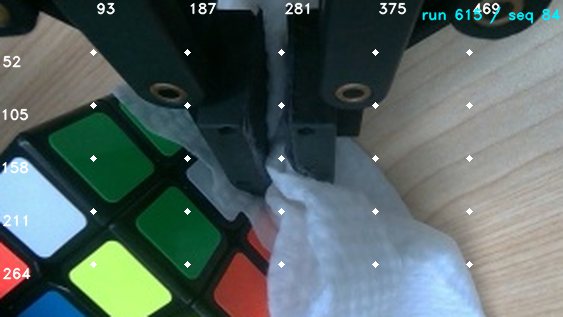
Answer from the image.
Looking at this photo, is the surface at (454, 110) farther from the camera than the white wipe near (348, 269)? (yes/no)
yes
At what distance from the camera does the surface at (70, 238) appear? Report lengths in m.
0.073
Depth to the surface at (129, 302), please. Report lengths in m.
0.076
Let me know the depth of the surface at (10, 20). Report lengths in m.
0.054
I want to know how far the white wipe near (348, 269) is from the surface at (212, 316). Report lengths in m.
0.025
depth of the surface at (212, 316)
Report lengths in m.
0.074
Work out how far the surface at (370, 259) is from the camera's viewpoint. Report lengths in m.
0.072
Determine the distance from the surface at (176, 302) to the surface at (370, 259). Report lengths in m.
0.034
